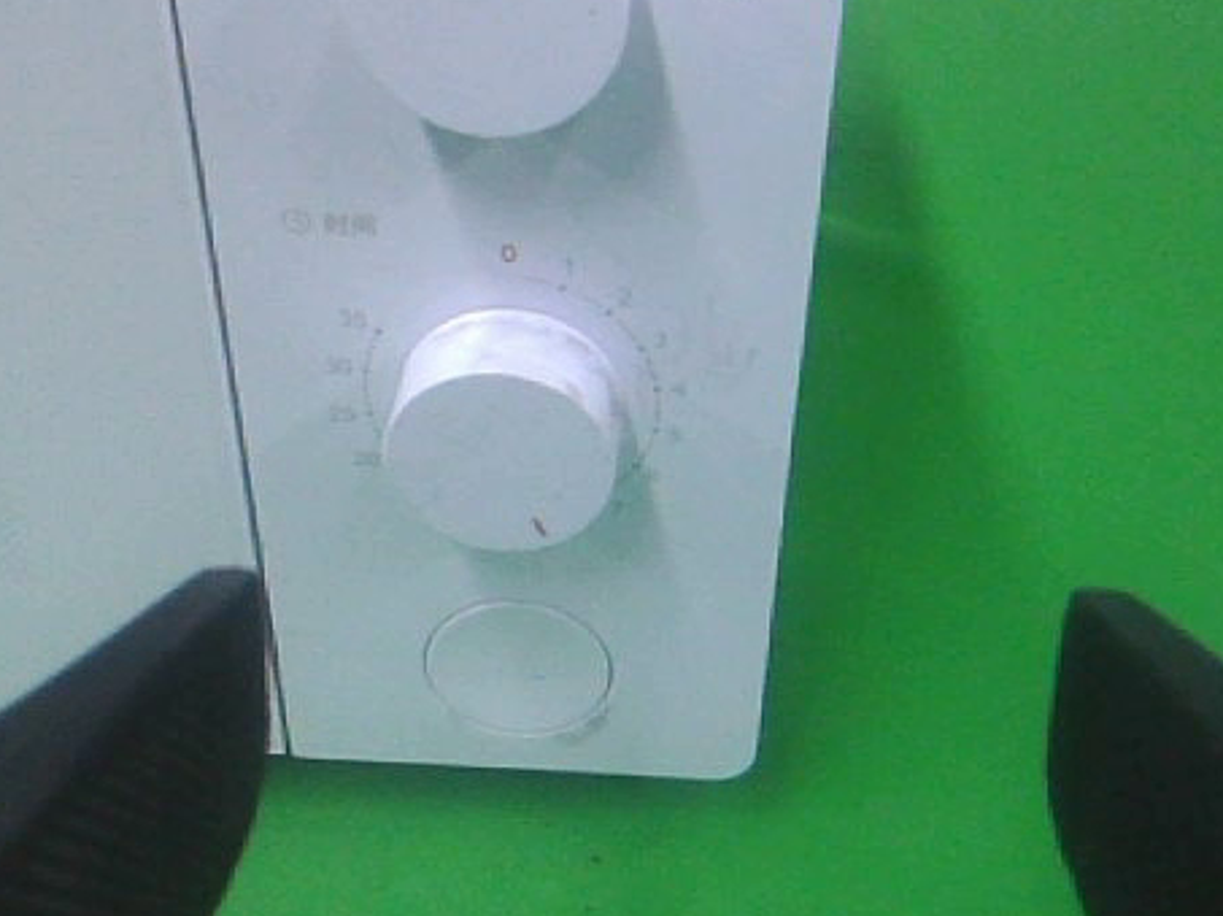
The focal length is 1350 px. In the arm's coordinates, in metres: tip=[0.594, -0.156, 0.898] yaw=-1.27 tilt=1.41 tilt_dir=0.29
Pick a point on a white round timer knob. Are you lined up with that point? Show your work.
White round timer knob: pixel (508, 425)
Where the gripper would land if it went straight down: below the image
Gap right in the image ~ -0.021 m
Gap up in the image ~ 0.080 m
Image right, in the arm's axes = (cos(yaw), sin(yaw)) = (cos(-1.27), sin(-1.27)) = (0.296, -0.955)
Image up, in the arm's axes = (-sin(yaw), cos(yaw)) = (0.955, 0.296)
Move = gap right * image right + gap up * image up = -0.021 * (0.296, -0.955) + 0.080 * (0.955, 0.296) = (0.070, 0.044) m
Goal = tip + move = (0.594, -0.156) + (0.070, 0.044) = (0.664, -0.112) m
Distance to move = sqrt(0.070**2 + 0.044**2) = 0.083 m
Lined up (within 0.02 m)? 0.083 >= 0.02, so no
